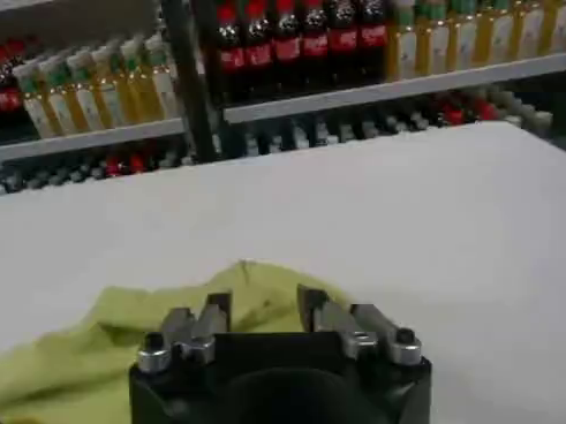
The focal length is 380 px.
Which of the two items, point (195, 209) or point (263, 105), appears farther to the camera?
point (263, 105)

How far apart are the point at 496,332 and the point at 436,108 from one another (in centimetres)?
106.1

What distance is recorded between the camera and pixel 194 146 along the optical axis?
962 millimetres

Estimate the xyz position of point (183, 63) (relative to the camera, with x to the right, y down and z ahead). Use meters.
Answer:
(-0.228, -0.339, 0.865)

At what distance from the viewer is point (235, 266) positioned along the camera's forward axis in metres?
0.329

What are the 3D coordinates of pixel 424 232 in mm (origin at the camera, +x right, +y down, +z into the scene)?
(128, 19, 356)

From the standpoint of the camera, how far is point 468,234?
34.6 cm

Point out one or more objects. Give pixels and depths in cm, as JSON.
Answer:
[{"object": "shirt", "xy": [117, 335], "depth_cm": 28.4}]

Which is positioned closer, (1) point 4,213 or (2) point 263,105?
(1) point 4,213

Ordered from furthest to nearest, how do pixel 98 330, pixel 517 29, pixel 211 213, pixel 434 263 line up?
1. pixel 517 29
2. pixel 211 213
3. pixel 434 263
4. pixel 98 330

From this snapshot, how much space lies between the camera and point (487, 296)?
11.11 inches

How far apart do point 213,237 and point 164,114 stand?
74.0cm

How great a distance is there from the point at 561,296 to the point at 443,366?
0.357ft

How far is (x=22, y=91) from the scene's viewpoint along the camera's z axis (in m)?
0.984

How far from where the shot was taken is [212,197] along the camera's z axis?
1.516 ft

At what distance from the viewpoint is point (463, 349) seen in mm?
246

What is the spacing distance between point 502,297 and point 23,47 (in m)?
1.321

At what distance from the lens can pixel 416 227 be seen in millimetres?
363
